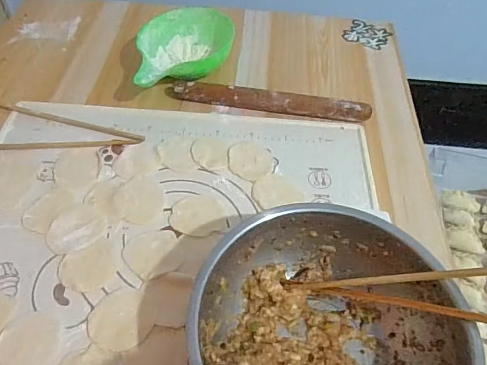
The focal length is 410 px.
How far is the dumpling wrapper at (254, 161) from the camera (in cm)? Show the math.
Edge pixels: (227, 162), (274, 162)
Physical size ≈ 6.1 cm
Size in the image = 274 − 227 = 47 px
Distance = focal length × physical size ÷ size in the image = 410 × 6.1 ÷ 47 = 53.2 cm
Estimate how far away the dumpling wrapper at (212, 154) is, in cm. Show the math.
Edge pixels: (191, 153), (227, 153)
Physical size ≈ 4.8 cm
Size in the image = 227 − 191 = 36 px
Distance = focal length × physical size ÷ size in the image = 410 × 4.8 ÷ 36 = 54.7 cm
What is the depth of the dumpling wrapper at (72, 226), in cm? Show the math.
Edge pixels: (48, 246), (103, 215)
Physical size ≈ 7.3 cm
Size in the image = √((103 − 48)² + (246 − 215)²) = 63 px
Distance = focal length × physical size ÷ size in the image = 410 × 7.3 ÷ 63 = 47.5 cm
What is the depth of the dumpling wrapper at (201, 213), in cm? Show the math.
Edge pixels: (169, 219), (226, 219)
Physical size ≈ 6.8 cm
Size in the image = 226 − 169 = 57 px
Distance = focal length × physical size ÷ size in the image = 410 × 6.8 ÷ 57 = 48.9 cm
